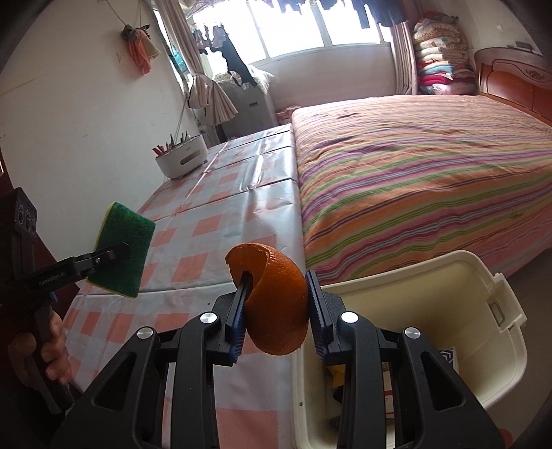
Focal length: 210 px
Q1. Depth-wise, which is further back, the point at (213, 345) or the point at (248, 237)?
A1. The point at (248, 237).

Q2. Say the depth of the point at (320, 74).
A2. 2.095 metres.

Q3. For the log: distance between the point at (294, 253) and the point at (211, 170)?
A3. 0.551 metres.

